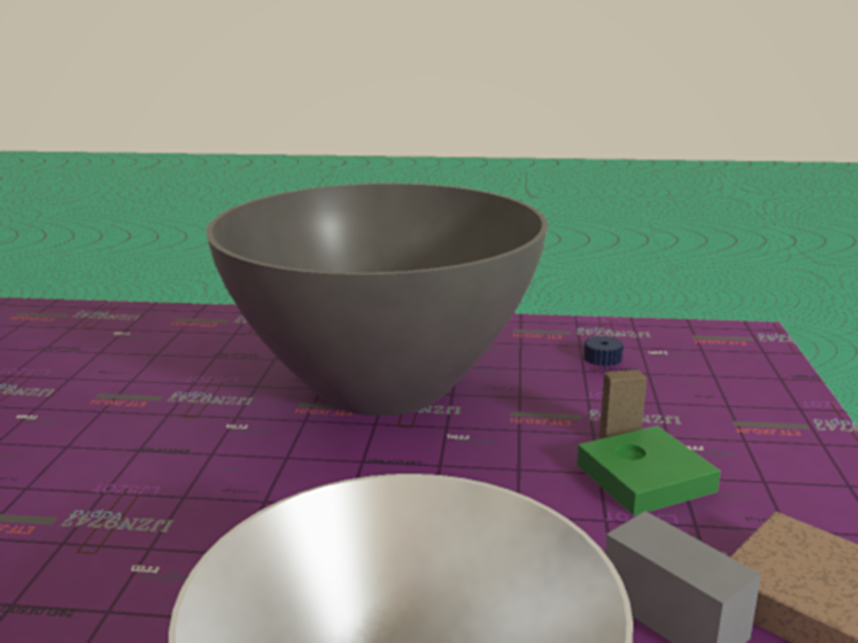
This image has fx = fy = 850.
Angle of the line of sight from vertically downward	68 degrees
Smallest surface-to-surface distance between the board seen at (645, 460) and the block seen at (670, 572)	0.05 m
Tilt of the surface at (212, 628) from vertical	27 degrees
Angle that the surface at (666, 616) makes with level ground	90 degrees
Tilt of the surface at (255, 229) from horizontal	74 degrees
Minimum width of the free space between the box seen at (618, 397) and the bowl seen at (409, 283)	0.08 m
